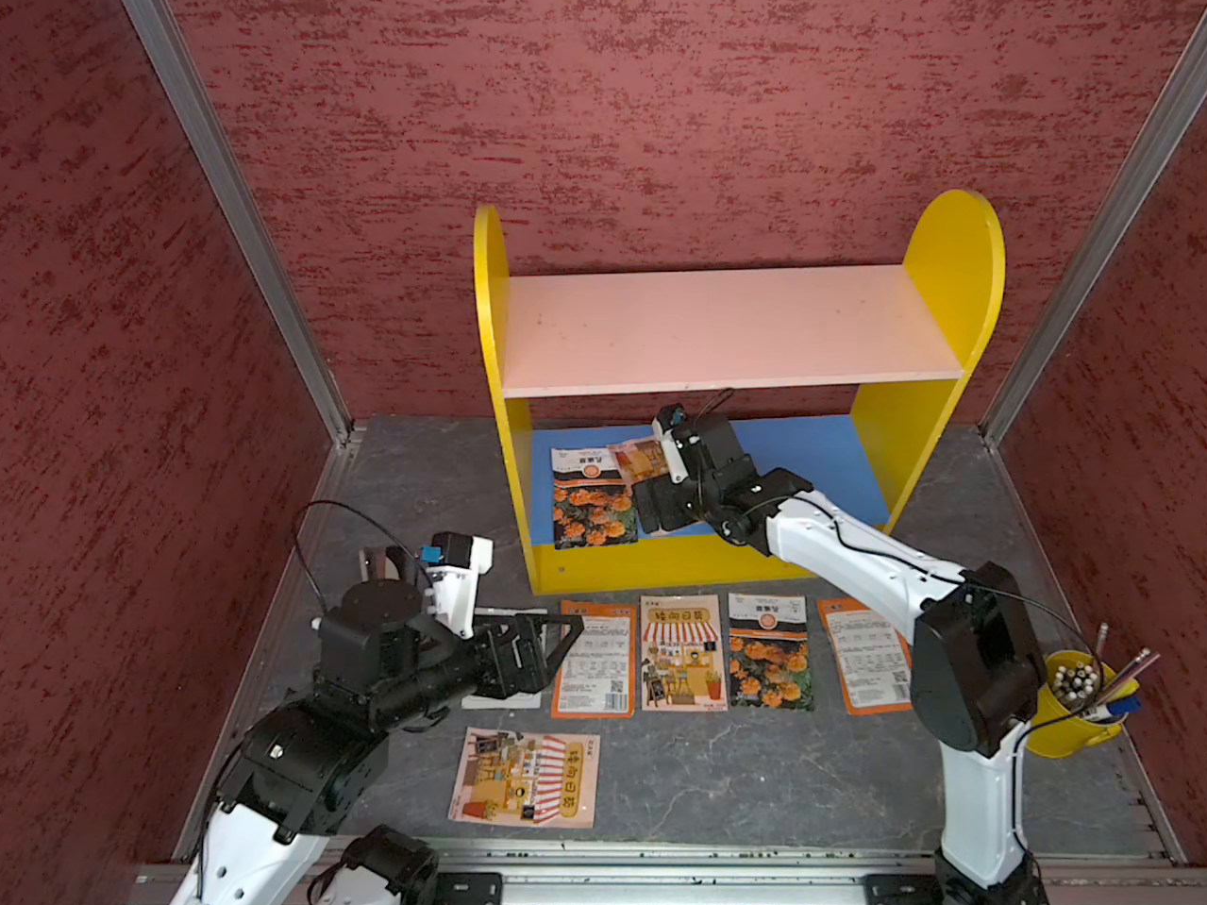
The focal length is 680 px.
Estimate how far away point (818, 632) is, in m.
0.978
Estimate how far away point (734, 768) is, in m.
0.857
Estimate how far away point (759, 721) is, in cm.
89.8
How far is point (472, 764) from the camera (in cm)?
85.4
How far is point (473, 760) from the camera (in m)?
0.856
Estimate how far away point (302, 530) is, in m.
1.144
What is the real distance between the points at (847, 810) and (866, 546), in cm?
42.0
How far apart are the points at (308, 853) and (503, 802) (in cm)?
40.1
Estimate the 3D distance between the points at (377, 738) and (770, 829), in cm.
52.4
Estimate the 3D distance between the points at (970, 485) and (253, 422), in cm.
114.8
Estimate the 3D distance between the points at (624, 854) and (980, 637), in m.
0.500
